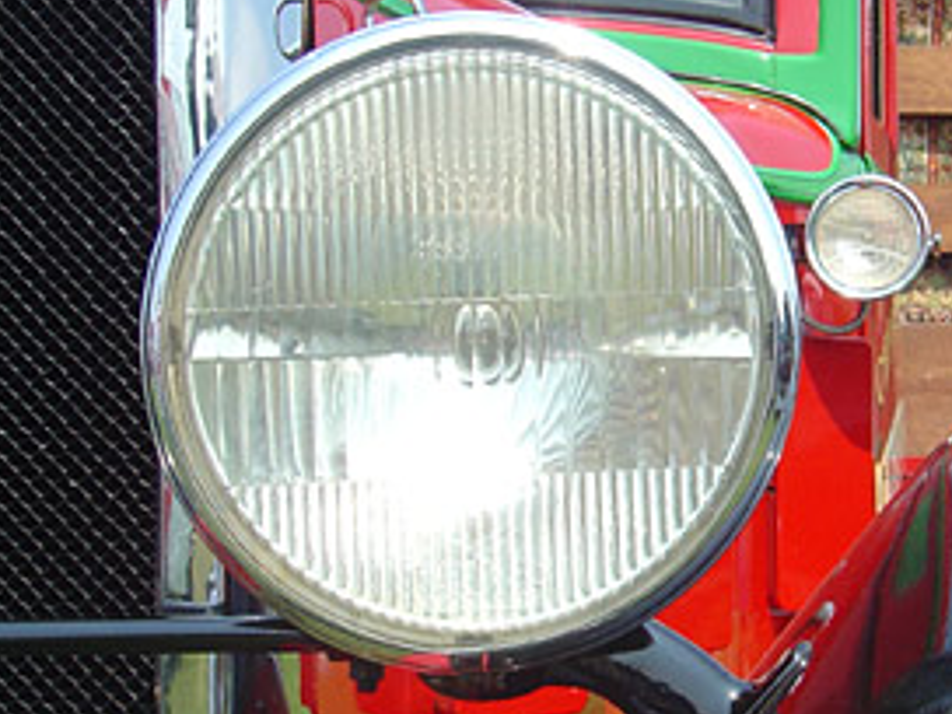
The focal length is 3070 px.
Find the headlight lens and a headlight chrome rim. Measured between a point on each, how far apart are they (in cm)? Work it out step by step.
Headlight lens: pixel (474, 341), depth ≈ 134.2 cm
Headlight chrome rim: pixel (320, 99), depth ≈ 132.2 cm
Gap in the image plane ≈ 12.2 cm
Depth gap = 134.2 - 132.2 = 2.0 cm
Total distance = √(gap in the image plane² + depth gap²) = √(12.2² + 2.0²) = 12.4 cm
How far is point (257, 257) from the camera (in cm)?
131.9
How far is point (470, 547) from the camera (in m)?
1.34
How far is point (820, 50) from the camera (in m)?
2.42
